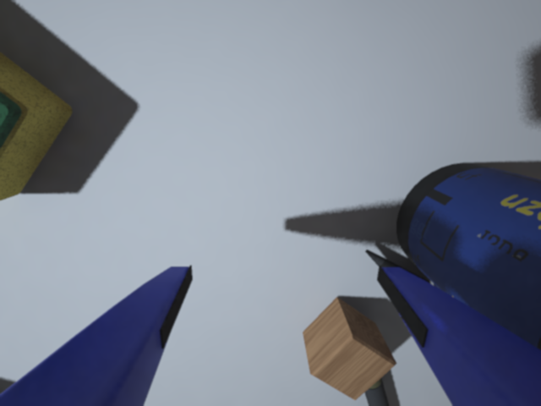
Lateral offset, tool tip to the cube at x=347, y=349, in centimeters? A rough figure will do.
right by 3 cm
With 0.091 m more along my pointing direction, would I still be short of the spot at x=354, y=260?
no
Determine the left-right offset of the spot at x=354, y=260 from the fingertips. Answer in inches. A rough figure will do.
right by 2 in
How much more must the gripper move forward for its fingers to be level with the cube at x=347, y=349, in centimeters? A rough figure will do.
roughly 2 cm
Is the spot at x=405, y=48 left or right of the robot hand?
right
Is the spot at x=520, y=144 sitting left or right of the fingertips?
right
